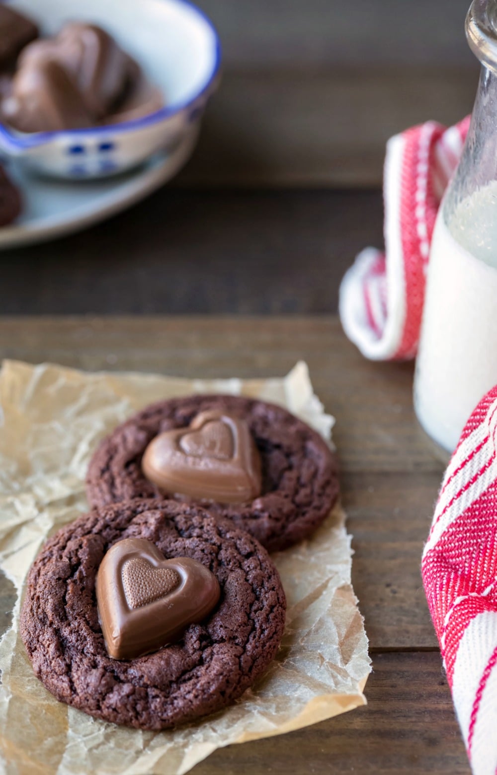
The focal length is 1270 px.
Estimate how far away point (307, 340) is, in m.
0.48
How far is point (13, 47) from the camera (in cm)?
53.8
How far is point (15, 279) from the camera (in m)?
0.50
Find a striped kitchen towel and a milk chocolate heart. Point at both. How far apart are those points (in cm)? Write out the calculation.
Striped kitchen towel: at (407, 245), depth ≈ 43.5 cm
Milk chocolate heart: at (149, 597), depth ≈ 34.9 cm
Difference across the image ≈ 13.5 cm
Depth difference = 43.5 − 34.9 = 8.6 cm
Total distance = √(difference across the image² + depth difference²) = √(13.5² + 8.6²) = 16.0 cm
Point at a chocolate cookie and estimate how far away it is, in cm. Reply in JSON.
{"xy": [174, 665], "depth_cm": 34.4}
